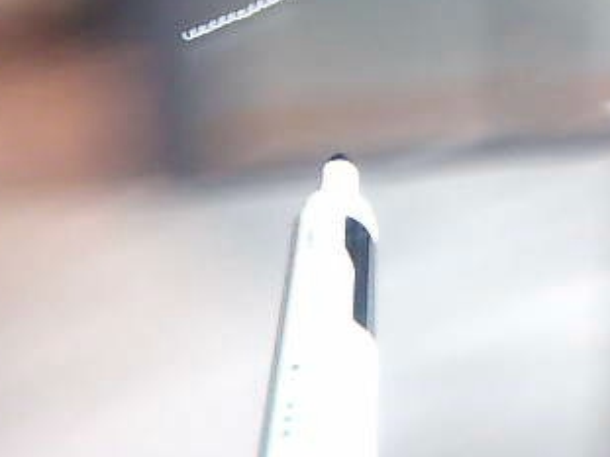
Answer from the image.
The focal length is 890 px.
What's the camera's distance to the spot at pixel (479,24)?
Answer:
59.9 cm
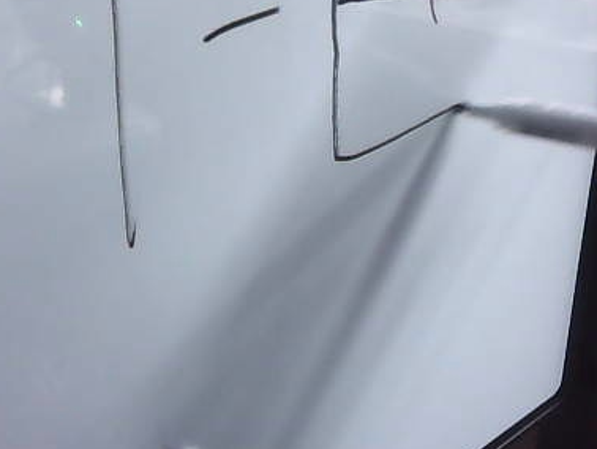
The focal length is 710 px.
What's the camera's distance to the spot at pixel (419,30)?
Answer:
28.4 cm
